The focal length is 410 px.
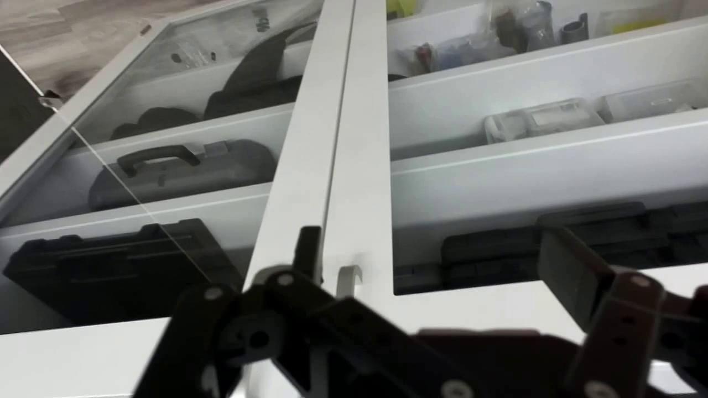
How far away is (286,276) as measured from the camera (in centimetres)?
11.5

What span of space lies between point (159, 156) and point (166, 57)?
0.573 m

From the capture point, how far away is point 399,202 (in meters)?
0.507

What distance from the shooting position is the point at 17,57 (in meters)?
1.437

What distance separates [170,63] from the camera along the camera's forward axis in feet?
3.808

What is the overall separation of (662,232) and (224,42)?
1.154 metres

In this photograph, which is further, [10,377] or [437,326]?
[10,377]

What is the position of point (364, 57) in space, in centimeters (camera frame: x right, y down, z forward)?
(1.2, -20.6, 59.0)

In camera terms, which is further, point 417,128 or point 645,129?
point 417,128

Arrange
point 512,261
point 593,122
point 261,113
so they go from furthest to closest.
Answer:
1. point 261,113
2. point 593,122
3. point 512,261

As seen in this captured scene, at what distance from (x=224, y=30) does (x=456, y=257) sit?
1.001 metres

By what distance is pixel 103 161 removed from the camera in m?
0.750

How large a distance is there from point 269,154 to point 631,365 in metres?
0.678

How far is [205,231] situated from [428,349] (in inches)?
21.10

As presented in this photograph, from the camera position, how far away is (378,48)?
0.602m

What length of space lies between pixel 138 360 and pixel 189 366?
0.931ft

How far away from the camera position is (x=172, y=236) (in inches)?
21.45

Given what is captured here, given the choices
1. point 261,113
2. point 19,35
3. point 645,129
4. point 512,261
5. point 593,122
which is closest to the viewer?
point 645,129

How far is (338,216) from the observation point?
368mm

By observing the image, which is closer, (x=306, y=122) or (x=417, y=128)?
(x=306, y=122)

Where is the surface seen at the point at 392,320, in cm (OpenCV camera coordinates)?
(2.5, 8.5, 28.4)

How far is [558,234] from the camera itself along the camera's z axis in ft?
0.487

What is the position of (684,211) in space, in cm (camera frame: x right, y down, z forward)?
(38.3, 1.4, 47.4)
